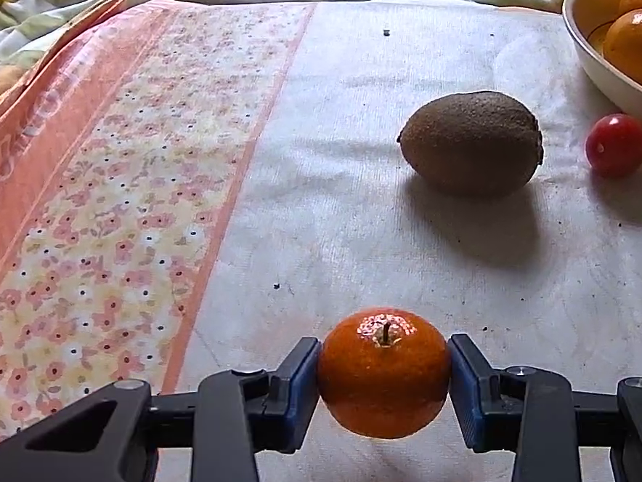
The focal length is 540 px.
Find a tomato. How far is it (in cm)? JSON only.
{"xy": [618, 140], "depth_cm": 23.9}
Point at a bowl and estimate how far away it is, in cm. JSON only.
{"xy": [590, 6], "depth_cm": 33.5}
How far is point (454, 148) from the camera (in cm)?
22.6
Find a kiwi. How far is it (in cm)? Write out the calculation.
Pixel: (468, 144)
Endpoints: (402, 153), (541, 138)
Apparent size = sqrt((541 - 402)^2 + (153 - 138)^2) = 140 px
Actual size: about 6.1 cm
Depth = focal length * actual size / apparent size = 540 * 6.1 / 140 = 23.5 cm
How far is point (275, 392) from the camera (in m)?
0.111
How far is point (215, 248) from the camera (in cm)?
22.5
